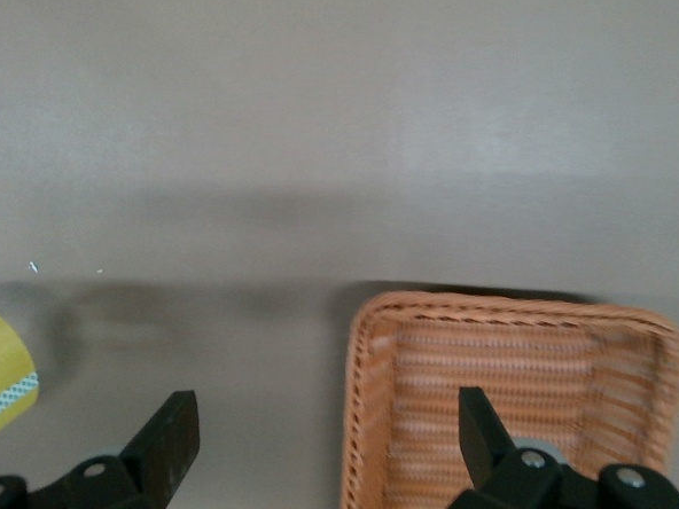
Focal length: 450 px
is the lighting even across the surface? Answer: No, there are soft shadows and a brighter glare patch toward the upper right.
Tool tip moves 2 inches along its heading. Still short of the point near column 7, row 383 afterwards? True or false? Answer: true
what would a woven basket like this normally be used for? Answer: It's normally used for holding or carrying small items such as bread or fruit.
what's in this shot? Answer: A wrist or gripper camera view of a grey surface with an orange-brown woven basket at lower right, part of a yellow object at the left edge, and black gripper fingers at the bottom.
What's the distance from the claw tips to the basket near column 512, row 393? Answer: about 11.1 inches
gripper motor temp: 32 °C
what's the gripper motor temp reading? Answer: The gripper motor is reading 32 °C.
